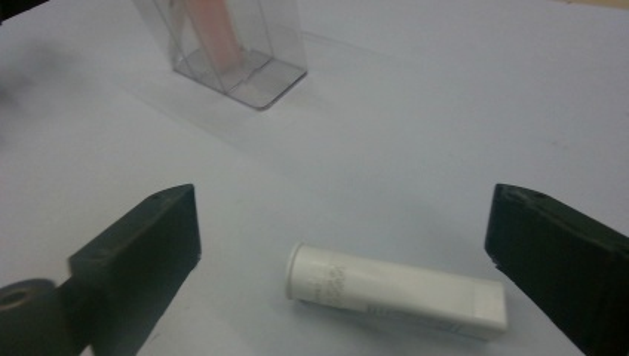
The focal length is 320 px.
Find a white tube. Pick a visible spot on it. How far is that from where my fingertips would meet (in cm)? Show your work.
Where the fingertips would meet: at (339, 196), depth ≈ 11.2 cm
White tube: at (396, 291), depth ≈ 12.9 cm
Ahead = object depth − fingertip depth = 12.9 − 11.2 = 1.7 cm
Right of the fingertips ≈ 2.4 cm
Down from the fingertips ≈ 3.9 cm
Distance = √(ahead² + right² + down²) = √(1.7² + 2.4² + 3.9²) = 4.9 cm
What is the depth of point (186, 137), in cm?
24.3
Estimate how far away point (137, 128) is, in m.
0.259
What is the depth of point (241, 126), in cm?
24.0
